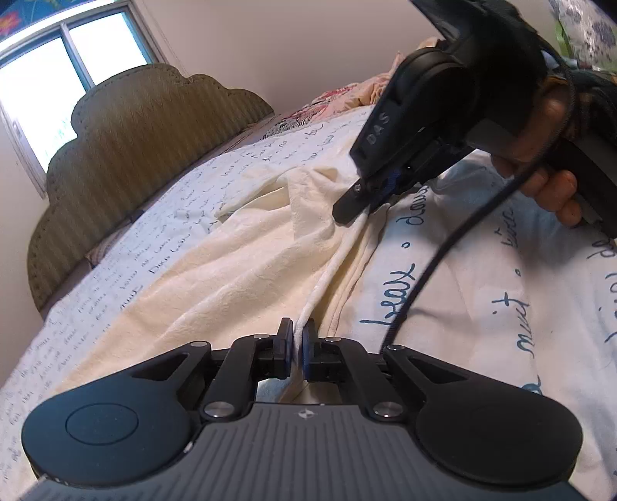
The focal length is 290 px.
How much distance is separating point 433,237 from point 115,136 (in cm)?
162.8

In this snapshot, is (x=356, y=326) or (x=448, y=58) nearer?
(x=448, y=58)

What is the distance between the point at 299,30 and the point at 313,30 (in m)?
0.108

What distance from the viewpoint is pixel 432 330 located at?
0.435ft

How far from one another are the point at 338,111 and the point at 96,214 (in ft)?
4.021

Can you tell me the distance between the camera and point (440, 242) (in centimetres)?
17.1

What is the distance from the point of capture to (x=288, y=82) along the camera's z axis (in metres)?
1.884

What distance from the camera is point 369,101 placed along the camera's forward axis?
2.300 feet

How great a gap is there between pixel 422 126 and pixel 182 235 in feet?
1.151

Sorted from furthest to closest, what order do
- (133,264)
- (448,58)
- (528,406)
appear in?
(133,264)
(448,58)
(528,406)

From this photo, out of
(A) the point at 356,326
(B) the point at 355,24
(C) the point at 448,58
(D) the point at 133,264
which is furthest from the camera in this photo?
(B) the point at 355,24

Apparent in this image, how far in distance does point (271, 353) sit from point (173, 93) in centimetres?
188.6

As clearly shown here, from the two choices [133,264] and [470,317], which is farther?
[133,264]

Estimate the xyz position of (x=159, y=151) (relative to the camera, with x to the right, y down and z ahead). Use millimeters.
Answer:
(-842, -606, 1401)

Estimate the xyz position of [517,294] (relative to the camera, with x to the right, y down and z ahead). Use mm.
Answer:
(116, 20, 127)

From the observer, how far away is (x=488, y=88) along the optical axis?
101mm

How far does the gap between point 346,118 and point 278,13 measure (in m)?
1.764

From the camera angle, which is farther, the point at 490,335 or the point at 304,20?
the point at 304,20

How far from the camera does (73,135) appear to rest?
1.035 m

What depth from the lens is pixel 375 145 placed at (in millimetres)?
144

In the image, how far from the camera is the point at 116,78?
1.133 m

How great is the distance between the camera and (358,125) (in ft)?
1.513

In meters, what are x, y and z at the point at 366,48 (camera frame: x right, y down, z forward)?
(0.382, -1.352, 1.474)
